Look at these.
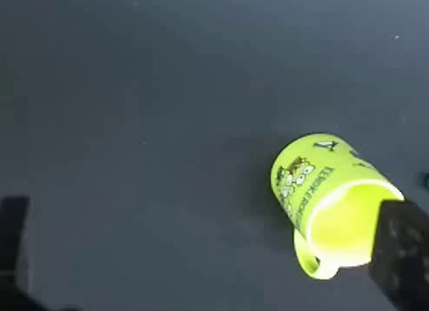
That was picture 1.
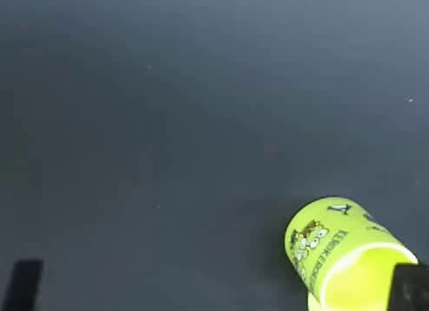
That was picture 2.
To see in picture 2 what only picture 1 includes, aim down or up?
down
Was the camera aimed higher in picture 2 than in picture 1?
yes
